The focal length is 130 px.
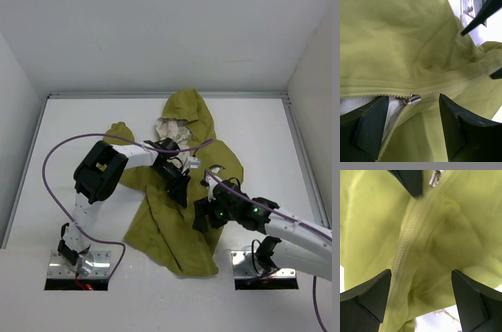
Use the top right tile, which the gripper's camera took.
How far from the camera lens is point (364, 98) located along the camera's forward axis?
0.429 ft

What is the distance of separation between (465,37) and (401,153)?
0.669 feet

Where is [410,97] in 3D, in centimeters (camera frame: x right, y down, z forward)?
(-1.2, 1.8, 14.8)

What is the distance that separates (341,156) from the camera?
6.5cm

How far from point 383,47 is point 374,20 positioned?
2.6 centimetres

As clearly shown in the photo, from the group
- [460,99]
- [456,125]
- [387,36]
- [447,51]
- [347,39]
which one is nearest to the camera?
[456,125]

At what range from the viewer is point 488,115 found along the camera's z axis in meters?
0.236

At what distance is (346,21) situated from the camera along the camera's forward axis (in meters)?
0.111

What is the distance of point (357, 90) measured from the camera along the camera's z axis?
117 mm

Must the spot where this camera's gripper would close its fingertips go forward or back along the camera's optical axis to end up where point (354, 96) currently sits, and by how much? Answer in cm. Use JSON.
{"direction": "back", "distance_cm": 3.2}

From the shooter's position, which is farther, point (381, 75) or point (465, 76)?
point (465, 76)

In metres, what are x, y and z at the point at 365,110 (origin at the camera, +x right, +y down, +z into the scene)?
(-0.041, 0.022, 0.098)

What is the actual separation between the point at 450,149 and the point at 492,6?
0.141 m

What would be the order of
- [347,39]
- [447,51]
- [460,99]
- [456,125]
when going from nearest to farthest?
[456,125] < [347,39] < [447,51] < [460,99]

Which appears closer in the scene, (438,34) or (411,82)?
(411,82)

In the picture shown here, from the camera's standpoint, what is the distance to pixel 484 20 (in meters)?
0.147

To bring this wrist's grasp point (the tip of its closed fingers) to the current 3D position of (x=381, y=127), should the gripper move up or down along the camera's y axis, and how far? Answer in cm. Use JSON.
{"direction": "down", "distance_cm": 2.6}

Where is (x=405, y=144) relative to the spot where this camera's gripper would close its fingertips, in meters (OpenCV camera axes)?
(-0.009, 0.053, 0.000)

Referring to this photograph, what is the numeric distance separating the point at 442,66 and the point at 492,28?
0.996 feet

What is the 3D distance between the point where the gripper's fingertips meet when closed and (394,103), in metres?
0.023

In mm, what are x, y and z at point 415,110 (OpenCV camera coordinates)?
(-6, 35, 157)

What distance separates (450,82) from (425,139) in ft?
0.257

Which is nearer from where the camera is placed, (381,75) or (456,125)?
(456,125)

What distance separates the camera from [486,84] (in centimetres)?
24.4

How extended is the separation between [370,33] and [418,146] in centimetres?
13.5

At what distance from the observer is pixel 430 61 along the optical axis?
0.177 meters

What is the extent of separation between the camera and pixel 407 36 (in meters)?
0.152
